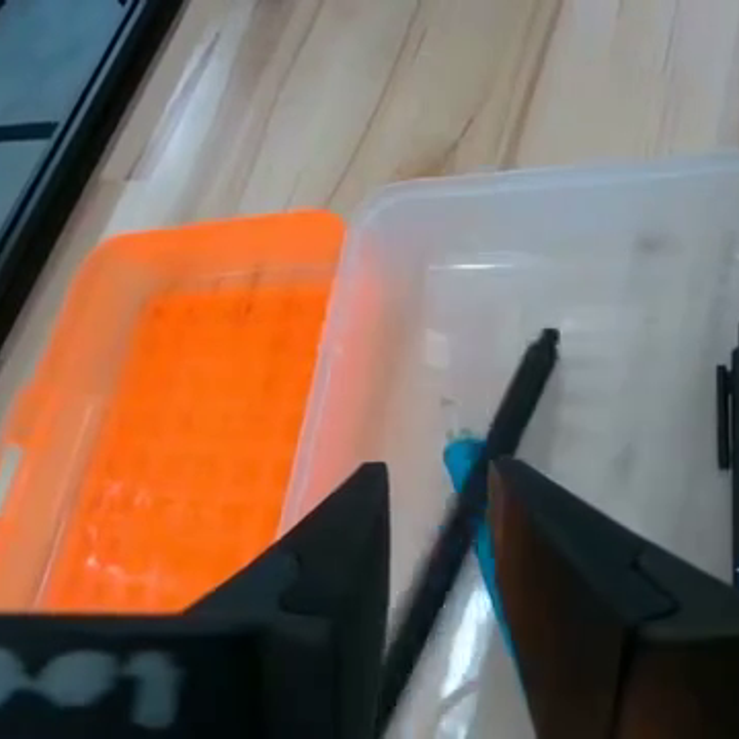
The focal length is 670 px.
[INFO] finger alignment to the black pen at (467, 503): right: 1.4 cm, down: 4.6 cm
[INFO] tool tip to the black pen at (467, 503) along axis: 7.3 cm
